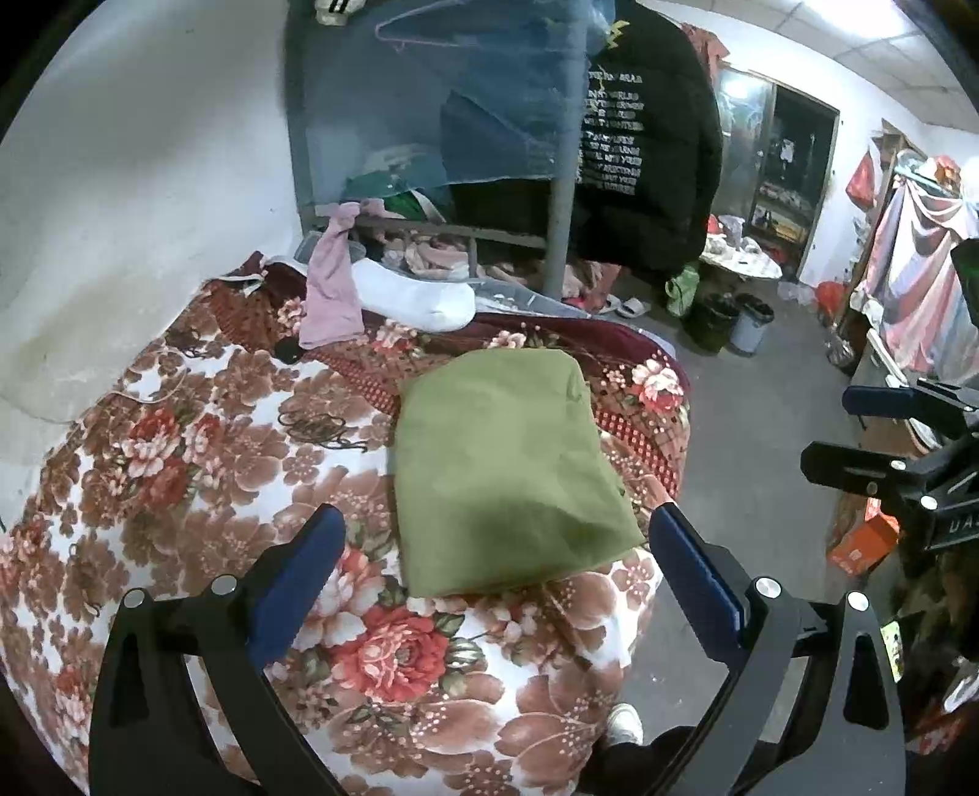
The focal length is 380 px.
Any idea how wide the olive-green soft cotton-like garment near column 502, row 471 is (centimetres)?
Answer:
approximately 30.7 centimetres
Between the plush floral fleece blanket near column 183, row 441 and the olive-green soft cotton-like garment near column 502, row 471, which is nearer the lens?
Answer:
the olive-green soft cotton-like garment
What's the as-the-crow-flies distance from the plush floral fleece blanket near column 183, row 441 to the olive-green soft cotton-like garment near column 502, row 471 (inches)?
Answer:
approximately 26.6 inches
